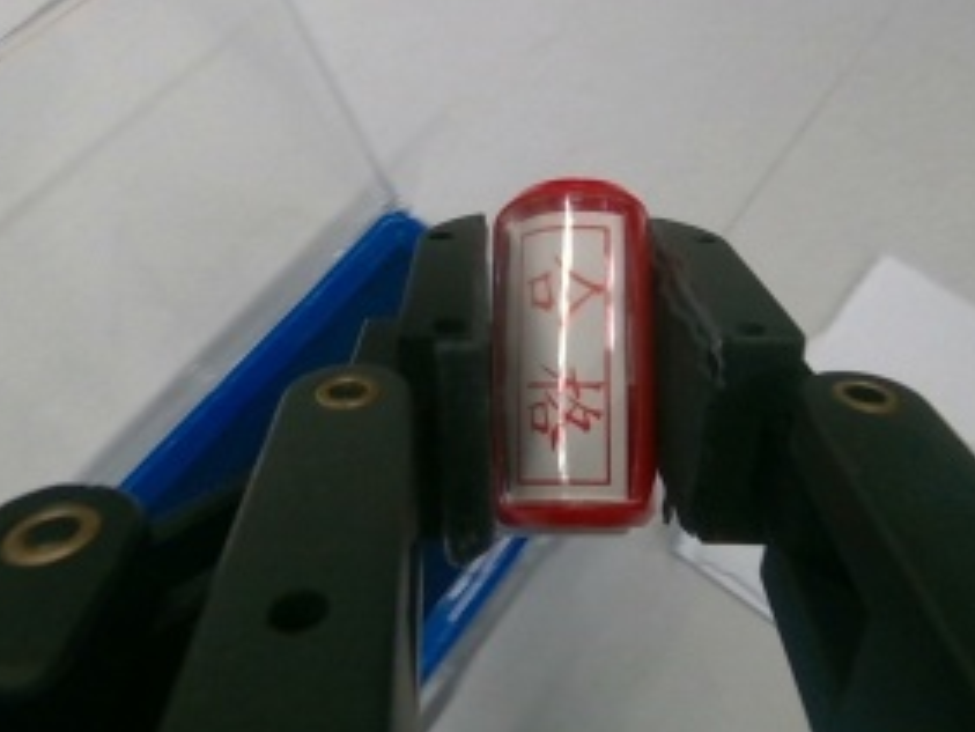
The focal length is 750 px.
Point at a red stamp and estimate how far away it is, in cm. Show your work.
Pixel: (570, 362)
Edges: (574, 182), (574, 529)
Size in pixels = 529 − 182 = 347 px
Physical size ≈ 4.8 cm
Distance from the camera = focal length × physical size ÷ size in pixels = 750 × 4.8 ÷ 347 = 10.4 cm
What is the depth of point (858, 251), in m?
0.22
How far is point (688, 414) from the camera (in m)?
0.09
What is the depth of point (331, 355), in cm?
19.0
